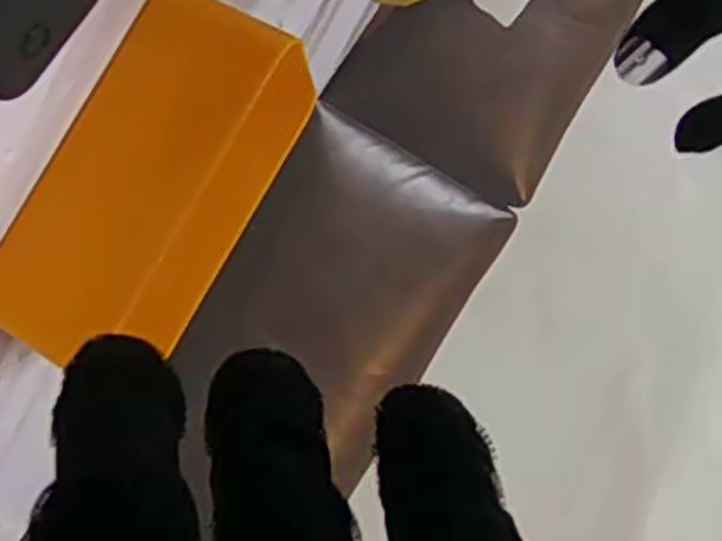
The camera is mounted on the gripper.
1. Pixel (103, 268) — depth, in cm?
About 34.8 centimetres from the camera.
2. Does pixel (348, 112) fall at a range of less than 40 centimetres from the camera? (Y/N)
N
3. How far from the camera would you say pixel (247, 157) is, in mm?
That's 459 millimetres.
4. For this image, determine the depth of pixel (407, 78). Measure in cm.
About 79.6 centimetres from the camera.
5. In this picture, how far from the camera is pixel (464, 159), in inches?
Estimated at 30.4 inches.
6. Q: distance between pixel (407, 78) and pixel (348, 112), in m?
Around 0.063 metres, point to point.
